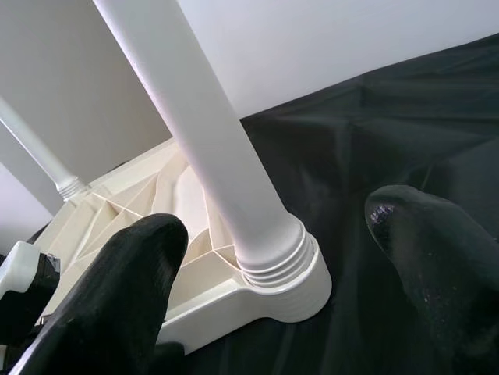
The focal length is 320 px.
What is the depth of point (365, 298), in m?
0.213
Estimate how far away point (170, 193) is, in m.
0.452
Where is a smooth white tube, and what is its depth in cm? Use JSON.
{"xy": [151, 30], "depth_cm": 14.9}
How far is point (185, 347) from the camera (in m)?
0.235
